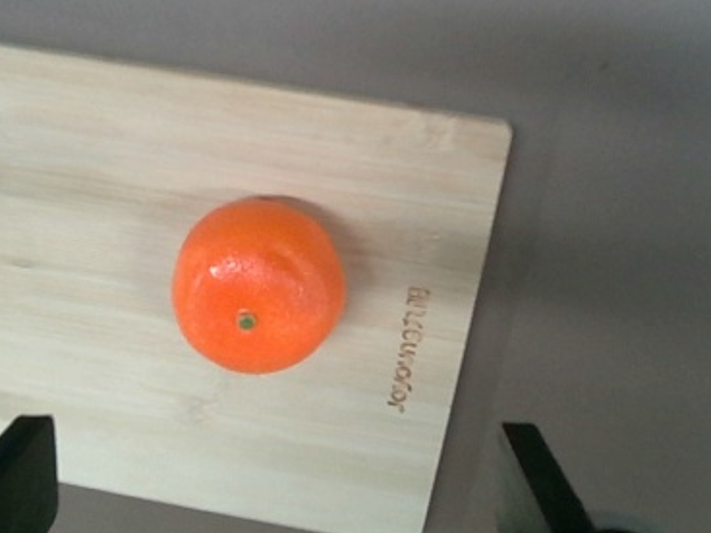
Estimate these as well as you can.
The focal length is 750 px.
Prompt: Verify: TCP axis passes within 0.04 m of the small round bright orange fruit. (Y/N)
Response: Y

